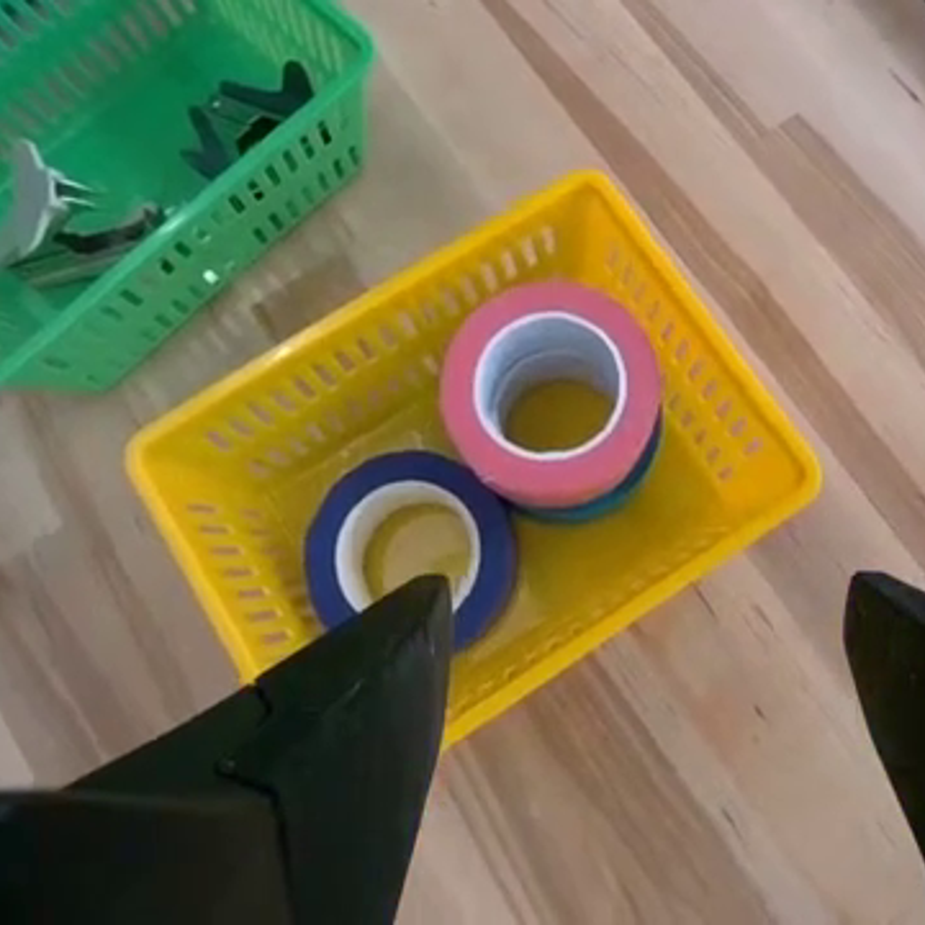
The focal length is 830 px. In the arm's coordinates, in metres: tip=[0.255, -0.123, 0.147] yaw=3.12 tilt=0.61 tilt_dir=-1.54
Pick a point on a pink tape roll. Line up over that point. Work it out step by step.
Pink tape roll: pixel (553, 332)
Where the gripper would land: (630, 651)
Error right in the image: about -0.023 m
Error up in the image: about 0.087 m
Image right, in the arm's axes = (cos(yaw), sin(yaw)) = (cos(3.12), sin(3.12)) = (-1.000, 0.022)
Image up, in the arm's axes = (-sin(yaw), cos(yaw)) = (-0.022, -1.000)
Move = error right * image right + error up * image up = -0.023 * (-1.000, 0.022) + 0.087 * (-0.022, -1.000) = (0.021, -0.088) m
New position = tip + move = (0.255, -0.123) + (0.021, -0.088) = (0.276, -0.211) m
Distance to move = sqrt(0.021^2 + (-0.088)^2) = 0.090 m
Lined up before moving (within 0.02 m)? 0.090 >= 0.02, so no
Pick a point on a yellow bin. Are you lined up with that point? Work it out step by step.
Yellow bin: pixel (240, 458)
Where the gripper would land: (630, 651)
Error right in the image: about -0.116 m
Error up in the image: about 0.054 m
Image right, in the arm's axes = (cos(yaw), sin(yaw)) = (cos(3.12), sin(3.12)) = (-1.000, 0.022)
Image up, in the arm's axes = (-sin(yaw), cos(yaw)) = (-0.022, -1.000)
Move = error right * image right + error up * image up = -0.116 * (-1.000, 0.022) + 0.054 * (-0.022, -1.000) = (0.115, -0.057) m
New position = tip + move = (0.255, -0.123) + (0.115, -0.057) = (0.370, -0.180) m
Distance to move = sqrt(0.115^2 + (-0.057)^2) = 0.128 m
Lined up (within 0.02 m)? 0.128 >= 0.02, so no
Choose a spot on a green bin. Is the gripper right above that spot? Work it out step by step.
Green bin: pixel (73, 75)
Where the gripper would land: (630, 651)
Error right in the image: about -0.194 m
Error up in the image: about 0.194 m
Image right, in the arm's axes = (cos(yaw), sin(yaw)) = (cos(3.12), sin(3.12)) = (-1.000, 0.022)
Image up, in the arm's axes = (-sin(yaw), cos(yaw)) = (-0.022, -1.000)
Move = error right * image right + error up * image up = -0.194 * (-1.000, 0.022) + 0.194 * (-0.022, -1.000) = (0.190, -0.198) m
New position = tip + move = (0.255, -0.123) + (0.190, -0.198) = (0.445, -0.321) m
Distance to move = sqrt(0.190^2 + (-0.198)^2) = 0.274 m
Lined up (within 0.02 m)? 0.274 >= 0.02, so no
